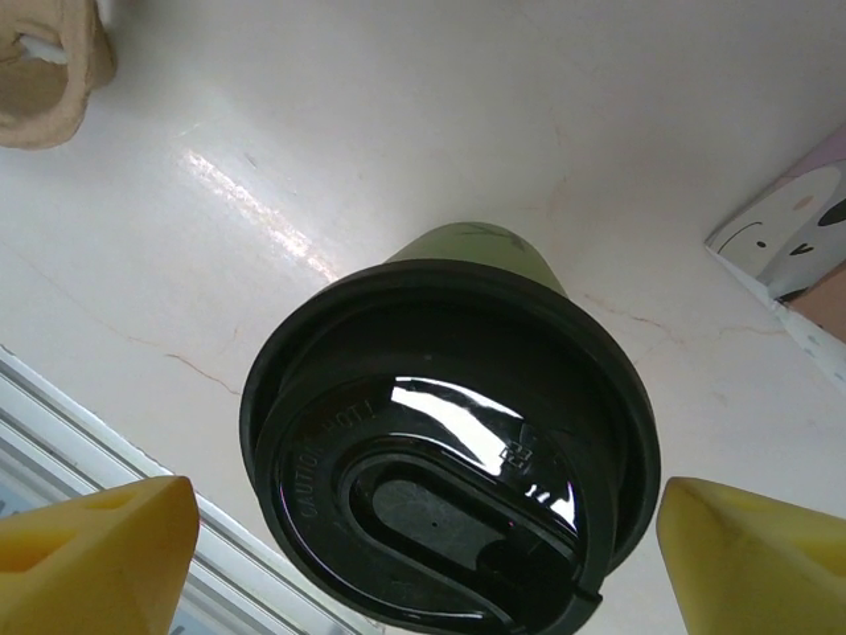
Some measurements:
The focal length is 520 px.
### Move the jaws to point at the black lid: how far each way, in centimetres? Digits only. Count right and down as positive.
(0, -1)

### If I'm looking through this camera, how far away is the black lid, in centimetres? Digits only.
9

